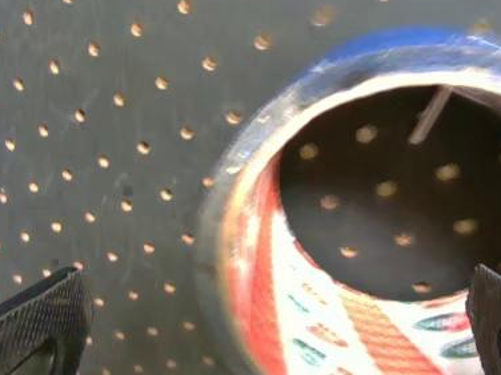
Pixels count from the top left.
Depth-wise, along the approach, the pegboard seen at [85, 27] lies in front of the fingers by 2.8 in.
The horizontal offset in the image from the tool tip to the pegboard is 2.6 in left.
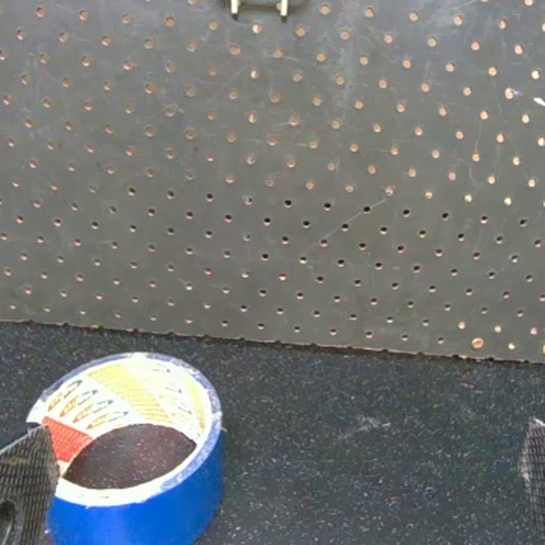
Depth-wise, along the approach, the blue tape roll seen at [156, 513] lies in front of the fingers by 2.4 in.
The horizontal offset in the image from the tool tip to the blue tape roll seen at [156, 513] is 2.2 in left.
